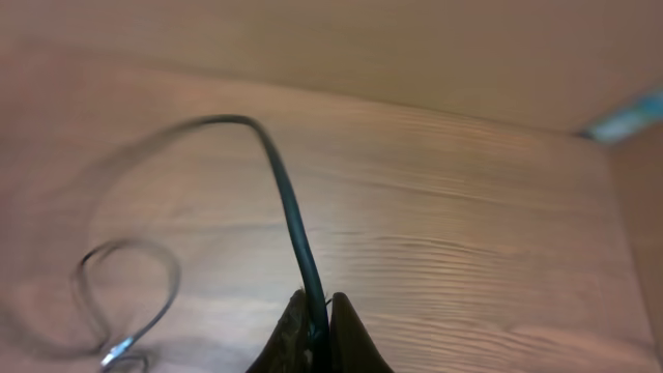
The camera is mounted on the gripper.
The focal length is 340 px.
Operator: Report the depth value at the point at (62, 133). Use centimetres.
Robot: It's about 51.0 centimetres away.
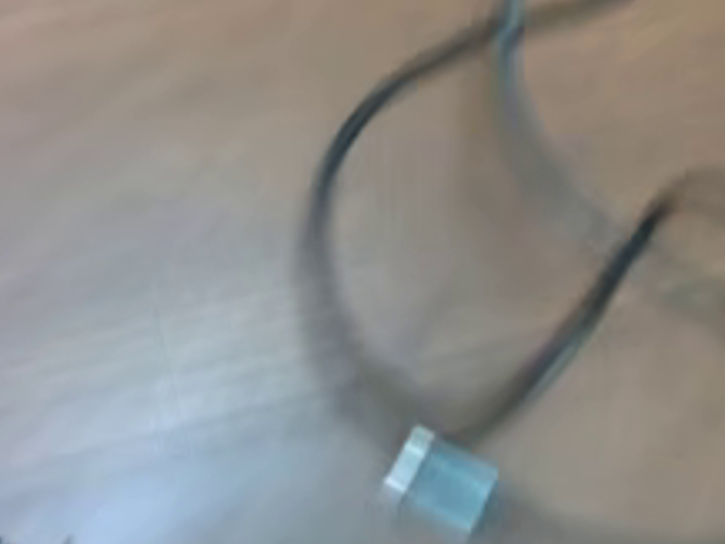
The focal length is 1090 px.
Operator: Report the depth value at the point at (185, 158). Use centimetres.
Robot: It's about 33.1 centimetres away.
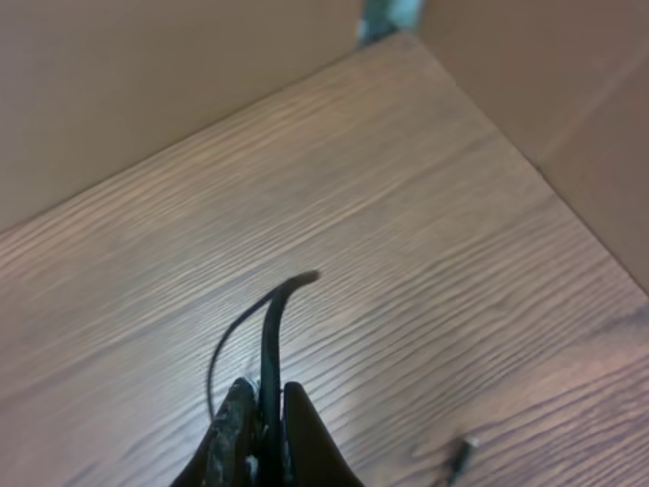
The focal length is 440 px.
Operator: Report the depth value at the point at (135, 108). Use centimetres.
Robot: It's about 39.4 centimetres away.
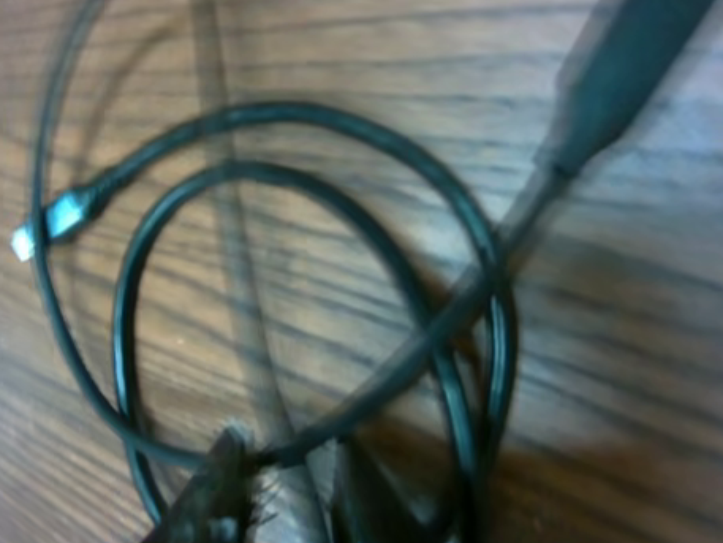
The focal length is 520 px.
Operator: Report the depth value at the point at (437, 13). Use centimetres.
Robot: It's about 10.7 centimetres away.
